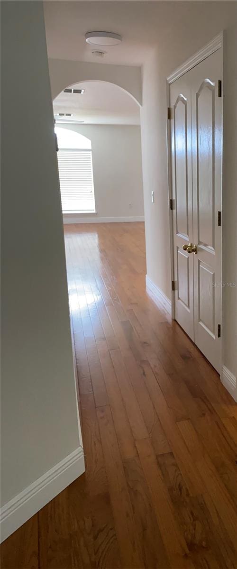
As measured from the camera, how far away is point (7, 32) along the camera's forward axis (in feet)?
4.23

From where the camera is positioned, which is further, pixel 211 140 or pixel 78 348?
pixel 78 348

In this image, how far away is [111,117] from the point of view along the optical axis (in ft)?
27.7

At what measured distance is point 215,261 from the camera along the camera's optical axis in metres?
2.47

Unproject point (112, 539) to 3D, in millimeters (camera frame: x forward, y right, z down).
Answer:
(1511, -26, 1020)

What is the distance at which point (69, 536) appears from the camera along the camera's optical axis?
1528 millimetres

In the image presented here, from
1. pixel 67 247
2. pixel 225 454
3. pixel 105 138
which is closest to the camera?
pixel 225 454

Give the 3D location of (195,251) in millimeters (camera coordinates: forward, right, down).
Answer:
(2812, 571, -246)

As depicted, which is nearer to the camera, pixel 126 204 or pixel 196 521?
pixel 196 521

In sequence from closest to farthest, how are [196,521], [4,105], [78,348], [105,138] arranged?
[4,105], [196,521], [78,348], [105,138]

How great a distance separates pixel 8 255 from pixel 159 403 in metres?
1.45

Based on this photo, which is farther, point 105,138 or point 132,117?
point 105,138

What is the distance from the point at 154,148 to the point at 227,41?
1.70 m

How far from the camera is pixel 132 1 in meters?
2.39

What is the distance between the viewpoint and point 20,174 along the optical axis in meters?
1.39

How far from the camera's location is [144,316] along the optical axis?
150 inches

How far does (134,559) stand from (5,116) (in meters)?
1.69

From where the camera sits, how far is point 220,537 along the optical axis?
1495 mm

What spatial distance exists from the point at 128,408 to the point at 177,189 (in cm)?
180

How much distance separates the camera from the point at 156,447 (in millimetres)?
1995

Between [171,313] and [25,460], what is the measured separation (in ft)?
7.61

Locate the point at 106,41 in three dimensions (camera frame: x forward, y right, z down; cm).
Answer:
(306, -10, -197)

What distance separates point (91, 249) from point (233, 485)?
5.83m
